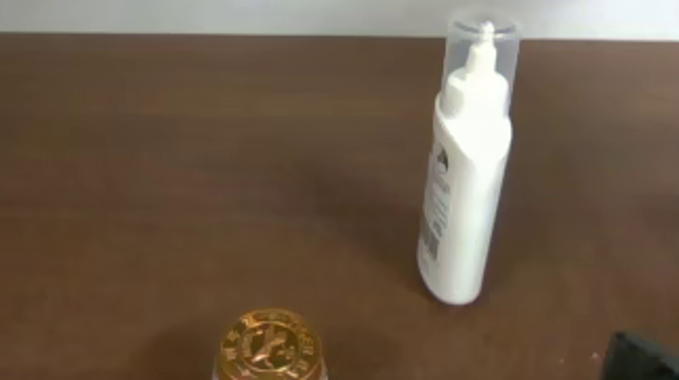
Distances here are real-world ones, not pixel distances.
the point at (x=177, y=22) to the point at (x=175, y=204) dist - 0.269m.
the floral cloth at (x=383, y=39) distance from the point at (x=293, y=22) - Not in this picture.
white squeeze bottle in frame - Yes.
farther from lens, the point at (x=459, y=171) or the point at (x=156, y=169) - The point at (x=156, y=169).
